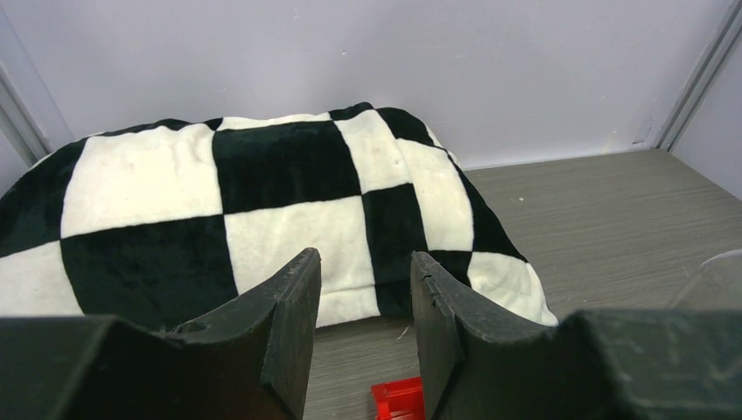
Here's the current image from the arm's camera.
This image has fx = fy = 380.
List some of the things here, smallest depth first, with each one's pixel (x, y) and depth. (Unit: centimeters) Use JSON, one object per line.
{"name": "clear plastic cup", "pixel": [717, 284], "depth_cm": 31.8}
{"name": "black and white checkered blanket", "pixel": [163, 224], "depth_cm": 37.0}

